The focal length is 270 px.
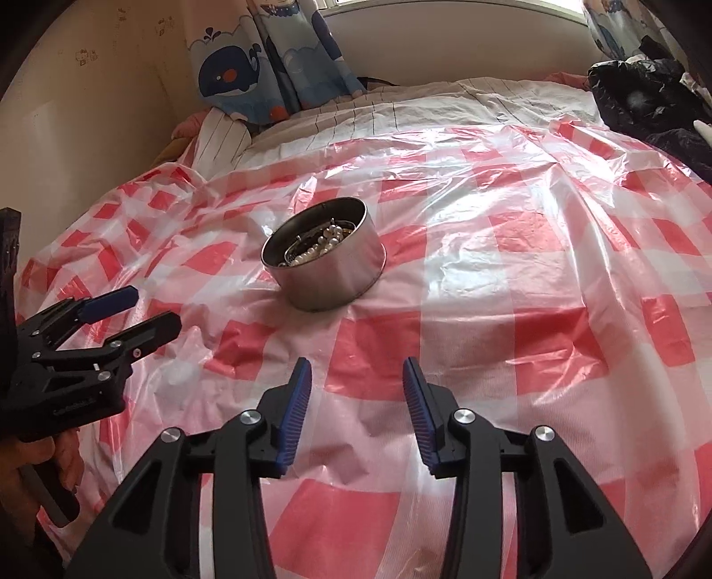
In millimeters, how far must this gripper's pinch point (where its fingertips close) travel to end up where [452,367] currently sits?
53

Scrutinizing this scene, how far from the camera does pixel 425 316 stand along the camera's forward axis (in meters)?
0.165

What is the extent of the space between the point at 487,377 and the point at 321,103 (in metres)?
0.950

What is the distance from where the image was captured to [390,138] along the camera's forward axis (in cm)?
42.7

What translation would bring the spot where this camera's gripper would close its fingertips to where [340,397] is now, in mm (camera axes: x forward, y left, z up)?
(23, 11, -21)

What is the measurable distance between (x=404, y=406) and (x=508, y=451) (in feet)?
0.258

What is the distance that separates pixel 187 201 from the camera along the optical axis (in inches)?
20.43

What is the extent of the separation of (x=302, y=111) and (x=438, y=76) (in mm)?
501

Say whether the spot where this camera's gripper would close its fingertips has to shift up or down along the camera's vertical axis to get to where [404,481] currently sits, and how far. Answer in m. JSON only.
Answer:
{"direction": "down", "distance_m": 0.054}

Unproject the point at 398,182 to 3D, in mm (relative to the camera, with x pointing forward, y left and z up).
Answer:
(310, -50, 141)

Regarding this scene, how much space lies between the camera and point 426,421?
0.257ft

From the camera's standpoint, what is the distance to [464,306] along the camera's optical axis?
0.160m

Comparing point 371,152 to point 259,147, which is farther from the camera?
point 259,147

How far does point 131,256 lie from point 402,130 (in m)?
0.632

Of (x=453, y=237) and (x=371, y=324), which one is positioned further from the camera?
(x=453, y=237)

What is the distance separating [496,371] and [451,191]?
202mm

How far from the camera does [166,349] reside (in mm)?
207

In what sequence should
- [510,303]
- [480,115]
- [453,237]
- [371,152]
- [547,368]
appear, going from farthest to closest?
[480,115] > [371,152] > [453,237] > [510,303] > [547,368]

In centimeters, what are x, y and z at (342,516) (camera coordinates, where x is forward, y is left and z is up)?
(10.3, 0.7, -10.7)

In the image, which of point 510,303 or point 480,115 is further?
point 480,115

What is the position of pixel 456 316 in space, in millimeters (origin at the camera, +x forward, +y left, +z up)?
(157, -59, -10)

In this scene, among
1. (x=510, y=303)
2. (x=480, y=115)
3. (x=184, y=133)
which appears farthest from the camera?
(x=184, y=133)

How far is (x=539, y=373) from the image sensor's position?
0.123 m

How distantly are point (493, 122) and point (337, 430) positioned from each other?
2.114ft

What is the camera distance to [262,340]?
0.202 m

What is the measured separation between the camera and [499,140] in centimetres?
34.9

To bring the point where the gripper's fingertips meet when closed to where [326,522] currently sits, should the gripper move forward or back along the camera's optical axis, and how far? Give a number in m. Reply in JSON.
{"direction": "back", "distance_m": 0.028}
